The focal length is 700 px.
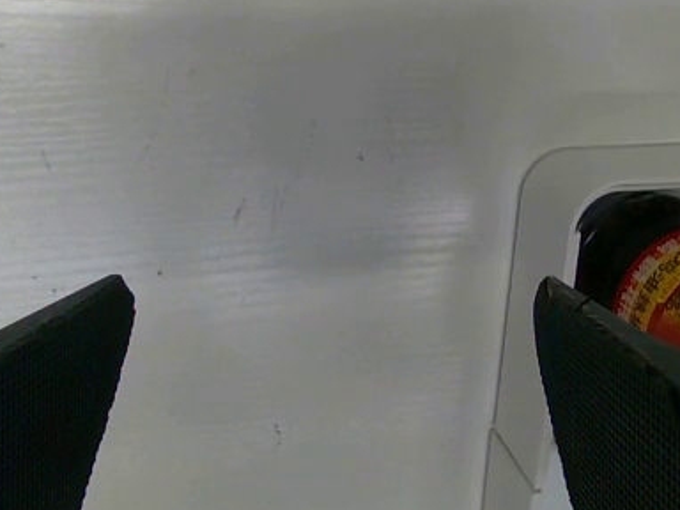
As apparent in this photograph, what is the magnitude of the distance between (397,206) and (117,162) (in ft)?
0.346

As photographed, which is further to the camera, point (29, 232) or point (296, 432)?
point (296, 432)

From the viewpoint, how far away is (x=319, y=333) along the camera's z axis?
28.9cm

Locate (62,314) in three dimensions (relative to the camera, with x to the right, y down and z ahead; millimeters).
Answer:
(-47, 10, 120)

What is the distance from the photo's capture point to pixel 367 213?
271 mm

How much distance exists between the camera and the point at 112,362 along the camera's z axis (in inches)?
5.55

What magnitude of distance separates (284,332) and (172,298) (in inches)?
1.84

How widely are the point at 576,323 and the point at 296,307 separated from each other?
0.174 meters

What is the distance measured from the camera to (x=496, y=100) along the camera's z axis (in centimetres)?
26.3

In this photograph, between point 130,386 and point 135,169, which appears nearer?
point 135,169

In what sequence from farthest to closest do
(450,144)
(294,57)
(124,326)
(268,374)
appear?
(268,374) > (450,144) > (294,57) > (124,326)

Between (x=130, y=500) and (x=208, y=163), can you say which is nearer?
(x=208, y=163)

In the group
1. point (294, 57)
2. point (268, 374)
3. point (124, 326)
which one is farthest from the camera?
point (268, 374)

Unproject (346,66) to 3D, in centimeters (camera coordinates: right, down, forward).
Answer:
(0.2, -6.8, 24.6)

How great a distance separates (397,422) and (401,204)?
104 millimetres

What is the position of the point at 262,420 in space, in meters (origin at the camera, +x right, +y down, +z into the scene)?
(-0.032, 0.070, 0.301)

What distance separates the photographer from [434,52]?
0.250 m

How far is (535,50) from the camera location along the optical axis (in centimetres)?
25.8

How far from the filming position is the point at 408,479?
0.332 metres

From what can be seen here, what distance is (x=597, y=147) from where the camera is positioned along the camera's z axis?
27.8cm

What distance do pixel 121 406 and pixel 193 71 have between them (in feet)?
0.449

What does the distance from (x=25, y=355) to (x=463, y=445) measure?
25.9 cm

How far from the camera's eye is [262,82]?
0.242 metres
